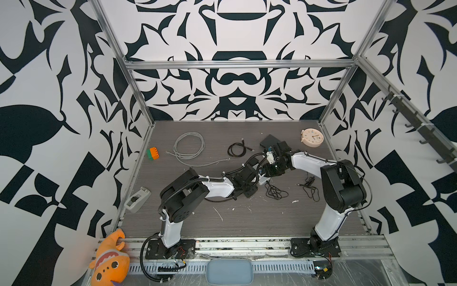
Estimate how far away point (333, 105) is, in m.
1.158
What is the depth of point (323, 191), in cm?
54.0
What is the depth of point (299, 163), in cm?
67.1
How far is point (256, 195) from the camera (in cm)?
91.2
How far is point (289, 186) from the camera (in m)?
0.938
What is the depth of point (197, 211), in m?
0.859
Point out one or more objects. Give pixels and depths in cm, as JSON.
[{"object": "orange green toy block", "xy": [152, 153], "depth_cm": 105.5}, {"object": "grey coiled ethernet cable", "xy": [181, 156], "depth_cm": 104.9}]
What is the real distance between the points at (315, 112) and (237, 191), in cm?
87.5
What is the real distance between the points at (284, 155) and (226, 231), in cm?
42.5
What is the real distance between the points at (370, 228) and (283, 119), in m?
0.764
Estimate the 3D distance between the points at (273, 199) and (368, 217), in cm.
46.7
